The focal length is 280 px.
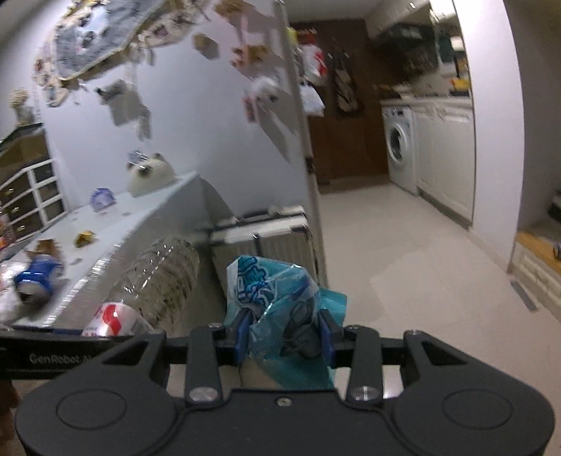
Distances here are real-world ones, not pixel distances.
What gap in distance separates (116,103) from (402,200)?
2310mm

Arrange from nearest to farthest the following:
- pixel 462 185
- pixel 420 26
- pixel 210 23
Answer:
pixel 210 23 < pixel 462 185 < pixel 420 26

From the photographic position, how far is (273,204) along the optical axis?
1.09m

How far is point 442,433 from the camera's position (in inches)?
1.39

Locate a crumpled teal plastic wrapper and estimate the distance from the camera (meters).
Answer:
[276,297], 0.133 meters

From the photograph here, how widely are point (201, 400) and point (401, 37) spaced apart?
290.4 centimetres

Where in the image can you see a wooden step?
(547,256)

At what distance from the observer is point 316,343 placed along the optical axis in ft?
0.41

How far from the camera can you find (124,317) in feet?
0.57

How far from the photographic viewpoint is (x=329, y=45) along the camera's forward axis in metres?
2.56

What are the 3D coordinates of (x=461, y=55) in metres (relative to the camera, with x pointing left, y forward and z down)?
(-1.185, 1.275, -1.179)

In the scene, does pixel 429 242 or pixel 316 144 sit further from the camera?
pixel 316 144

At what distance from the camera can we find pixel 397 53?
2.52 metres

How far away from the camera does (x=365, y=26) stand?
2450 millimetres

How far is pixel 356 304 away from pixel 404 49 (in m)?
2.77

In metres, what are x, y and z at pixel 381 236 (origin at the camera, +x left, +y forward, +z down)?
(-0.702, 1.832, 0.053)

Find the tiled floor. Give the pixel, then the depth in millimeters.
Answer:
[410,256], 1536 millimeters

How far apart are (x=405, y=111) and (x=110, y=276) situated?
250.4 centimetres

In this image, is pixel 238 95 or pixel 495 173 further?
pixel 495 173

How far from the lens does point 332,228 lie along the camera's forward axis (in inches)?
83.02
